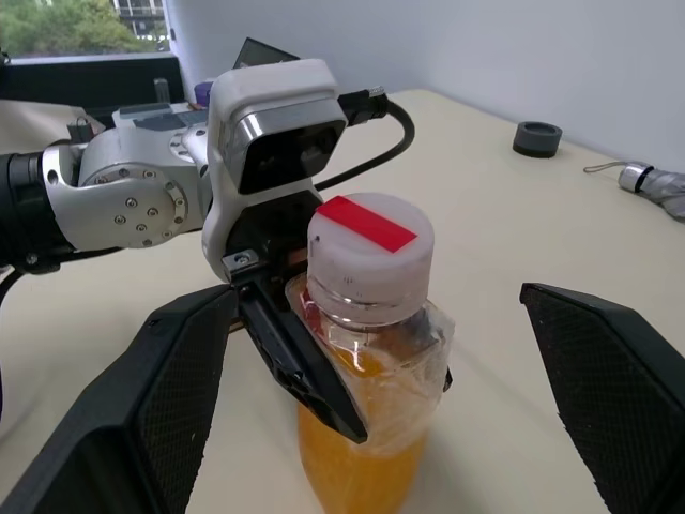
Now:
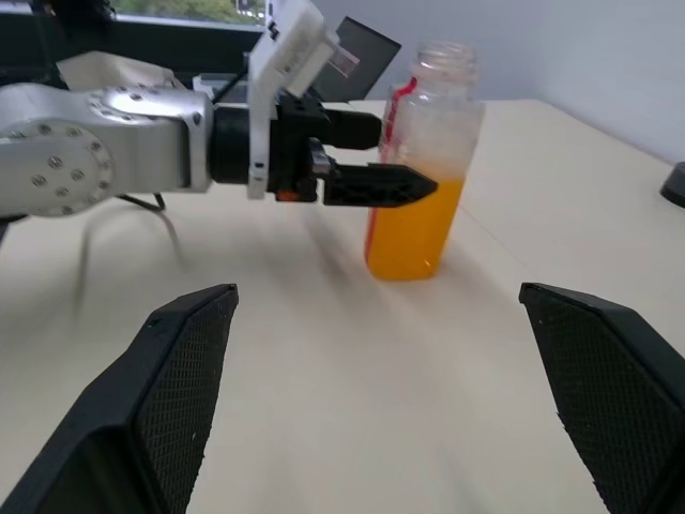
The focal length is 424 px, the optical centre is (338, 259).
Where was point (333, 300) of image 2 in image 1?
hidden
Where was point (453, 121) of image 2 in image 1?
hidden
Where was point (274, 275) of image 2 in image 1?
hidden
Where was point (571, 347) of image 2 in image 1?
on the gripper
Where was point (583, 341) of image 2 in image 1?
on the gripper
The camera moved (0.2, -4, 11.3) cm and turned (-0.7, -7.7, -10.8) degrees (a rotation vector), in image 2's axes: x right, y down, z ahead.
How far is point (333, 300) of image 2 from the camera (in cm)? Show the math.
Match in image 1: hidden, so can't triangulate
Depth by eye ~ 29.5 cm
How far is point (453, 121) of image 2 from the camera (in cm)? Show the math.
Match in image 1: hidden, so can't triangulate
Depth by eye ~ 26.0 cm
